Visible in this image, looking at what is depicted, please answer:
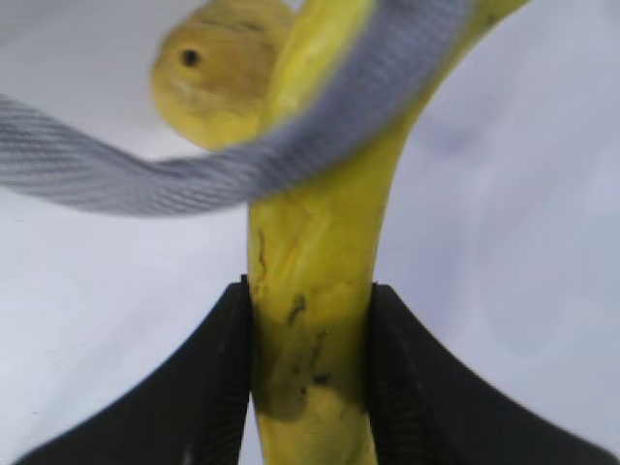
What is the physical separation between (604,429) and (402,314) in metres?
0.362

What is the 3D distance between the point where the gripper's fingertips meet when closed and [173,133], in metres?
0.168

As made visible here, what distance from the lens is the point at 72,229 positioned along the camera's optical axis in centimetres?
24.6

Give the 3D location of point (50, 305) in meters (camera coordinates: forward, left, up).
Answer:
(0.250, 0.136, -0.048)

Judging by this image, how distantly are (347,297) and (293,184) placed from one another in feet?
0.084

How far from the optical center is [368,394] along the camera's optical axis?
10.9cm

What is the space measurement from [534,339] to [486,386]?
0.950 ft

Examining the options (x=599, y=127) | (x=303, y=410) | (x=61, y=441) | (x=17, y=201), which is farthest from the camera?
(x=599, y=127)

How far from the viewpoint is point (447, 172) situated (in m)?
0.291

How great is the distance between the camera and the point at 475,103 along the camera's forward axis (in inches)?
11.28

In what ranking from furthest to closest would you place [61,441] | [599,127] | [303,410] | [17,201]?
[599,127]
[17,201]
[303,410]
[61,441]

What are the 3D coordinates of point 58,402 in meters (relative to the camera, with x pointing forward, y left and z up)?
(0.260, 0.137, -0.102)

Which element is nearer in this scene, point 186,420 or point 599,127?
point 186,420

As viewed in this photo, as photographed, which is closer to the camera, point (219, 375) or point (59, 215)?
point (219, 375)

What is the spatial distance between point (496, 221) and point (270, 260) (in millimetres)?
248

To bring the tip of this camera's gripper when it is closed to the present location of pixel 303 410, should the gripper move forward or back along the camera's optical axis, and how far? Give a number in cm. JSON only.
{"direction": "back", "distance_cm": 2.2}

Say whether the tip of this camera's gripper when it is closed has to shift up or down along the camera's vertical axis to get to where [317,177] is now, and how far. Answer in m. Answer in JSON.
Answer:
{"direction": "up", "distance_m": 0.032}

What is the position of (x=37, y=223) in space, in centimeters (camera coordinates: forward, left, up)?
(24.1, 13.8, -0.4)

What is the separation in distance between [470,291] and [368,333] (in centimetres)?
22.5

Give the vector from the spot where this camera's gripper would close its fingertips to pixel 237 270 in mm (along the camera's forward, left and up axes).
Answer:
(150, 41, -7)

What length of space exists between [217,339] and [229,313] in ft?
0.034

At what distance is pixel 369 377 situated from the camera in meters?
0.108

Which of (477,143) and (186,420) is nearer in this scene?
(186,420)

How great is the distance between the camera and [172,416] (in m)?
0.067

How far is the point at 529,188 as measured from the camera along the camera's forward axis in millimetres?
308

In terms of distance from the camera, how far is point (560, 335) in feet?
1.100

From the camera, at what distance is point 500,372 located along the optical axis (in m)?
0.329
